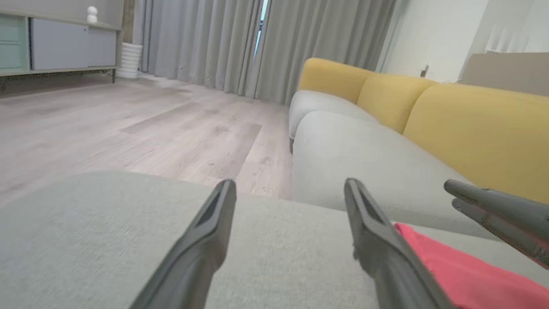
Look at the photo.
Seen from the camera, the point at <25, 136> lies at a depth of 1.26 m.
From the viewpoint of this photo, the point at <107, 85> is 2.54 m away.
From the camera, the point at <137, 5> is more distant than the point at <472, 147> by 2.28 m.
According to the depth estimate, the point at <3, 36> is 1.53 m from the camera.
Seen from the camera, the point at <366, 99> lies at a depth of 2.42 m.
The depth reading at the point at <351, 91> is 2.70 m.
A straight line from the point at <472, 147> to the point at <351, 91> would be 1.81 m long.
